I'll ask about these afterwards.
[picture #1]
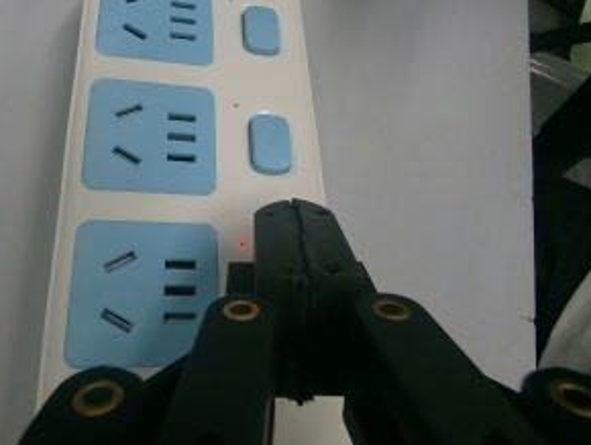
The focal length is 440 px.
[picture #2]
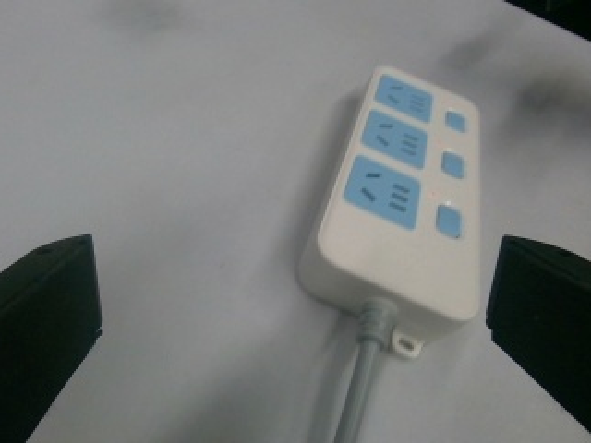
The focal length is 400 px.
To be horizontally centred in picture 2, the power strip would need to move left.
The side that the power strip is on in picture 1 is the left.
